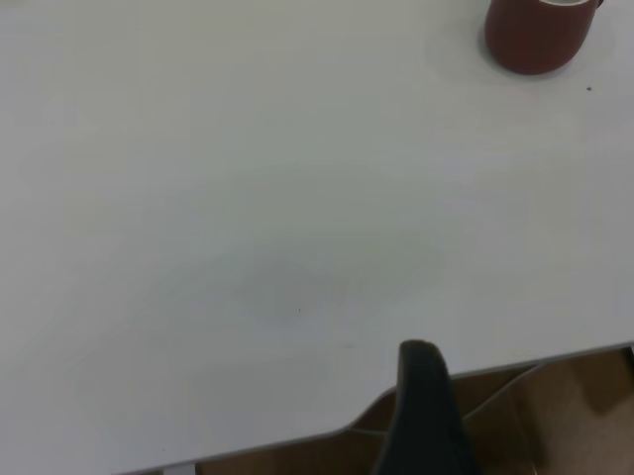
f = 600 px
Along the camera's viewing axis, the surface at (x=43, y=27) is 0.616 m out.
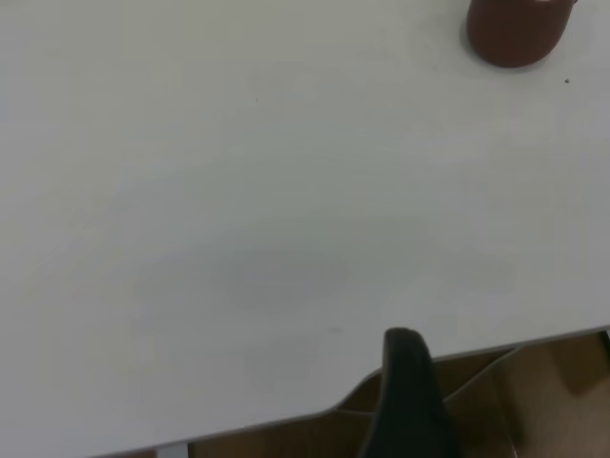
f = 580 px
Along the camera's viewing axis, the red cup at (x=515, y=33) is 0.540 m out.
